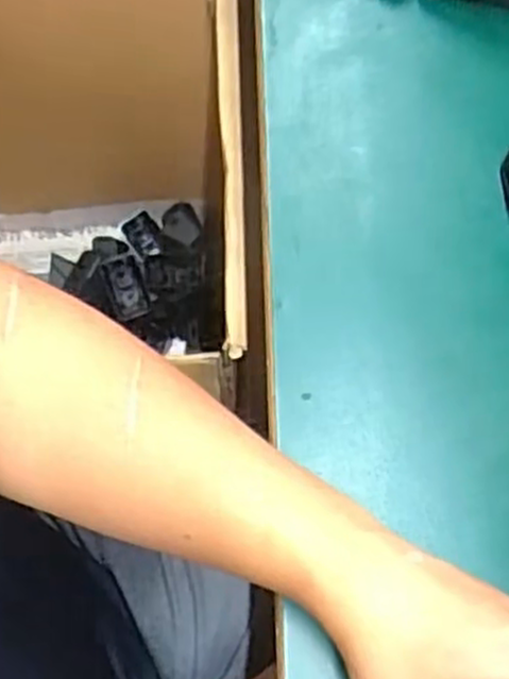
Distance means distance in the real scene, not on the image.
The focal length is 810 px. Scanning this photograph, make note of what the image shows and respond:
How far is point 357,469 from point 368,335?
7.6 cm

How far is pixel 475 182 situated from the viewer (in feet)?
1.55

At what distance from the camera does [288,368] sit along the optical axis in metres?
0.43

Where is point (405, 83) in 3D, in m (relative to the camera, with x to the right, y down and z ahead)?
(0.089, -0.145, 0.495)

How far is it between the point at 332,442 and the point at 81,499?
0.13 meters

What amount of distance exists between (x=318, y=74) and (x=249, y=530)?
285 millimetres

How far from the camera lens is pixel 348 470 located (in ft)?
1.33

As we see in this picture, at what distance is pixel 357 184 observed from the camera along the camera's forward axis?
476 mm

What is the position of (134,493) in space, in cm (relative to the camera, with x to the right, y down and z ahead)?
(-5.3, 7.0, 35.5)

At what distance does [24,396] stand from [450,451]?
211 mm

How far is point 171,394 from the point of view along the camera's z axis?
1.212ft

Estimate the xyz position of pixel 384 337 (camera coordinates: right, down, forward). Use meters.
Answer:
(0.071, 0.001, 0.439)

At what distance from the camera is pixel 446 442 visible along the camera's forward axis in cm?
41.5

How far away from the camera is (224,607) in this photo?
20.92 inches

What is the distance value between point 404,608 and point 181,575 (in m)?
0.23

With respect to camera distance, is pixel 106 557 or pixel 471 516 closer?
pixel 471 516

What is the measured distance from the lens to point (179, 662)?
0.53 meters

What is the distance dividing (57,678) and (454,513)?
0.688 feet

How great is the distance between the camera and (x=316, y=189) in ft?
1.57
